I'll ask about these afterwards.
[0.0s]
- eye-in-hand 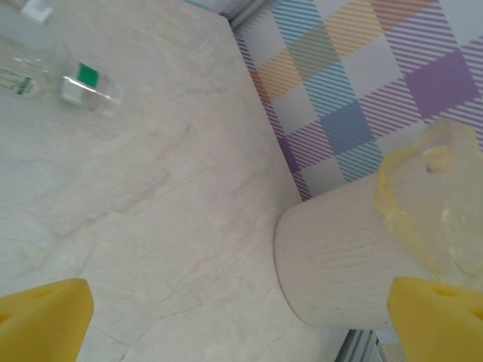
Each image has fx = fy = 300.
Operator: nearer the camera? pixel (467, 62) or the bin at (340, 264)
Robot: the bin at (340, 264)
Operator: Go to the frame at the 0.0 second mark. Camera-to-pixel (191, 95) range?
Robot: around 46.6 cm
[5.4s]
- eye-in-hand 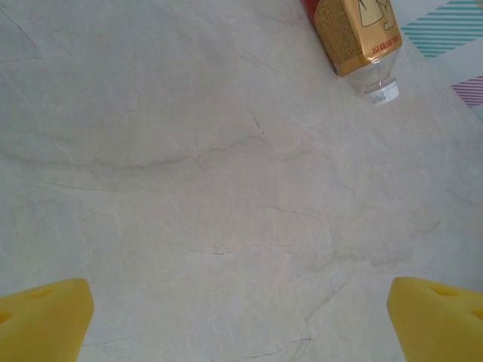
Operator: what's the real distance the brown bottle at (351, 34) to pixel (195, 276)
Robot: around 25.6 cm
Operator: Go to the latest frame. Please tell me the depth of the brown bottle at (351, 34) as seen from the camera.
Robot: around 27.7 cm
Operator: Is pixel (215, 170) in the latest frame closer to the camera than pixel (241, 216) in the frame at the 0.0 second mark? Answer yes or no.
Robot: yes
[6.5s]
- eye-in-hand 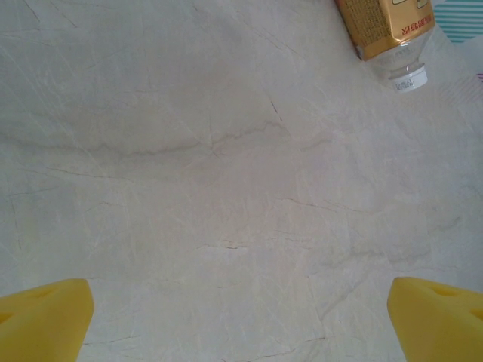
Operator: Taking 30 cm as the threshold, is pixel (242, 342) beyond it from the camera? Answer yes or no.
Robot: no
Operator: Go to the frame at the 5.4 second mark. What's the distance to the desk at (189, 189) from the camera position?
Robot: around 21.6 cm
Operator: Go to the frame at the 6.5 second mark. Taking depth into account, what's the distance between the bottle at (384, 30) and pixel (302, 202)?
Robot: around 16.8 cm
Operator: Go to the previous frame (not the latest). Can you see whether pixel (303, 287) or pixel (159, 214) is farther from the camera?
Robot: pixel (303, 287)
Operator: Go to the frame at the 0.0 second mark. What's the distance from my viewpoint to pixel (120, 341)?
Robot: around 27.1 cm
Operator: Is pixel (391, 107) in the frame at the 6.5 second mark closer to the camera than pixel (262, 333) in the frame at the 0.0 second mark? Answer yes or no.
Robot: yes
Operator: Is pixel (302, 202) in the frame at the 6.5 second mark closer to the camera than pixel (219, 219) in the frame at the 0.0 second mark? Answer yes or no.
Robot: yes
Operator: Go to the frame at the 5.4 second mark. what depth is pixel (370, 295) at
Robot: around 32.3 cm
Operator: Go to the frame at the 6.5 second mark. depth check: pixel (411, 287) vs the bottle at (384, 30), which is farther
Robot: the bottle at (384, 30)
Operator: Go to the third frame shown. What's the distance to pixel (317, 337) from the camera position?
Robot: around 24.9 cm
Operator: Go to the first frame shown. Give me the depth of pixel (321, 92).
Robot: around 63.0 cm
